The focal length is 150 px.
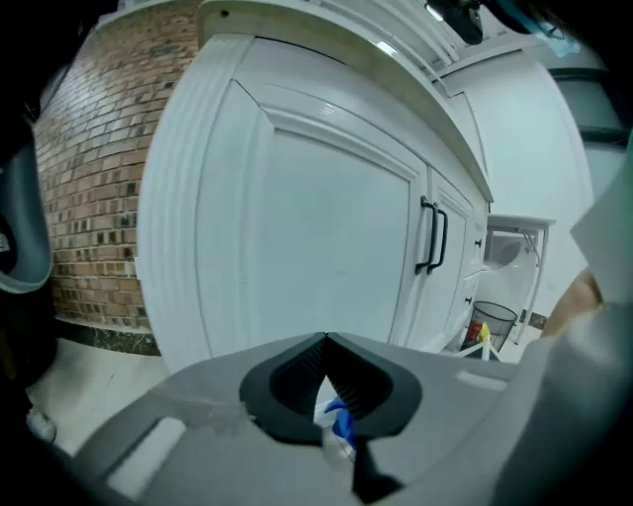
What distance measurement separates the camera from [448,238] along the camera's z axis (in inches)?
10.56

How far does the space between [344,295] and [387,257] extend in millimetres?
77

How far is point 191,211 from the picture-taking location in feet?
0.273

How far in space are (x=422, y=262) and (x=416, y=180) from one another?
0.431 ft

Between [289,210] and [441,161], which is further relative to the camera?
[441,161]

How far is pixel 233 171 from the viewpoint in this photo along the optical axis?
92 millimetres

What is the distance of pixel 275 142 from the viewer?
0.105m

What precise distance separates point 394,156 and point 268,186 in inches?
6.47

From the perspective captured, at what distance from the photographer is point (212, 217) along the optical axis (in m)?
0.091

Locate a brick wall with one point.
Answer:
(95, 187)

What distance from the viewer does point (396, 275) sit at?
201 millimetres

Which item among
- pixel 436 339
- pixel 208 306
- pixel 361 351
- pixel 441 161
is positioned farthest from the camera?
pixel 436 339

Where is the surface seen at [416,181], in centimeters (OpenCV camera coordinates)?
(14.4, -11.7, 19.1)

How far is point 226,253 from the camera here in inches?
3.91

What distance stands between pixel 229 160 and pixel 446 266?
0.412 metres

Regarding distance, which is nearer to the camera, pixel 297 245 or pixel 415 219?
pixel 297 245

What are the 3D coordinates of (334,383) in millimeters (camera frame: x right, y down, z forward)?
(9, 90, 88)

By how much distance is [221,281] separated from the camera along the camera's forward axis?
3.92 inches
